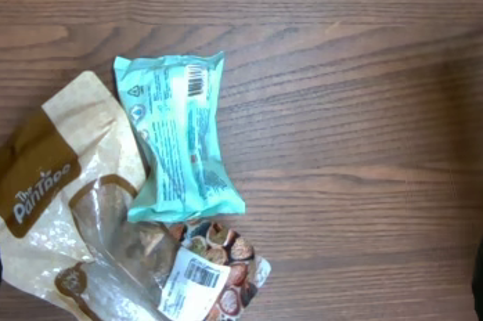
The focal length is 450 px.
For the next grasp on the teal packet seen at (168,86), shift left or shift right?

Looks like left.

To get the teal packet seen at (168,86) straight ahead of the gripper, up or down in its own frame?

Move the gripper down.

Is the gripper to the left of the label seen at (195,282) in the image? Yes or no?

No

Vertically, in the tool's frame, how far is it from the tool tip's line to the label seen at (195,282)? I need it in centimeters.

Estimate: 17.7 cm down.

